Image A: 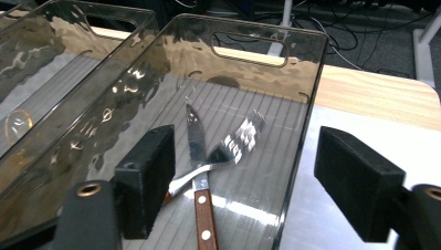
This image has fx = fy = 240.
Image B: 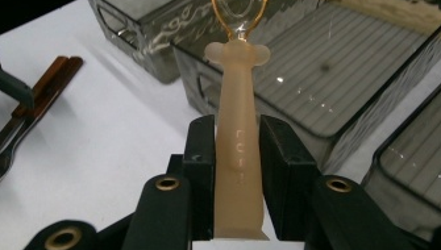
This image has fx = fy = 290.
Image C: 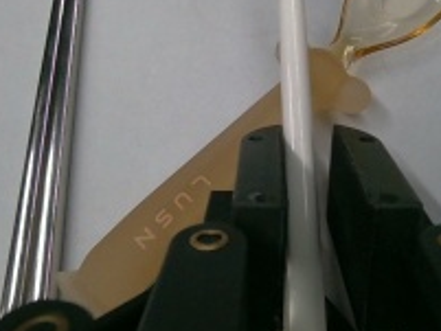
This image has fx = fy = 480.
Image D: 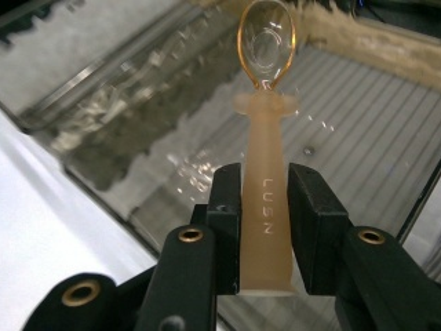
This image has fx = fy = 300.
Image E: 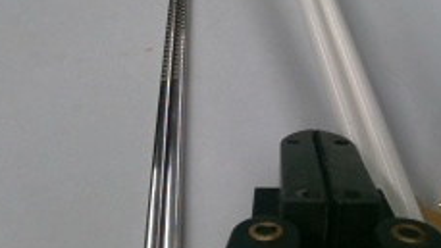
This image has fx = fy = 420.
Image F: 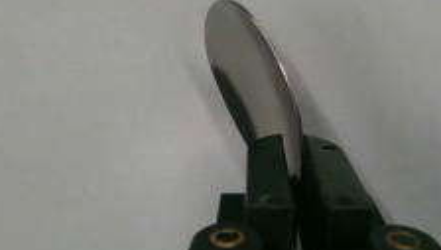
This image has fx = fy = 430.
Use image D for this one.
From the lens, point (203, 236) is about 7.0 centimetres away.
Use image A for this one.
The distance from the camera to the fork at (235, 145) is 23.5 centimetres.
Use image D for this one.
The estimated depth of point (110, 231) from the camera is 21.8 centimetres.
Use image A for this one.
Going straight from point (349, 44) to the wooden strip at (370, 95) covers 131.2 centimetres.
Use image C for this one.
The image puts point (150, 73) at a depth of 13.2 centimetres.
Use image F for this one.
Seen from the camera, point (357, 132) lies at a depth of 11.9 centimetres.
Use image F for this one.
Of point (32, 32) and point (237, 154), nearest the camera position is point (237, 154).
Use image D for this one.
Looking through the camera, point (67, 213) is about 23.4 centimetres away.
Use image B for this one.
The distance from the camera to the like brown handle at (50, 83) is 32.3 centimetres.
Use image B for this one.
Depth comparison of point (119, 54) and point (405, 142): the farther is point (119, 54).
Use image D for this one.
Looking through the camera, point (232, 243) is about 7.5 centimetres away.
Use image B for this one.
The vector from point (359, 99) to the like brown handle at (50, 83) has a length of 33.3 centimetres.
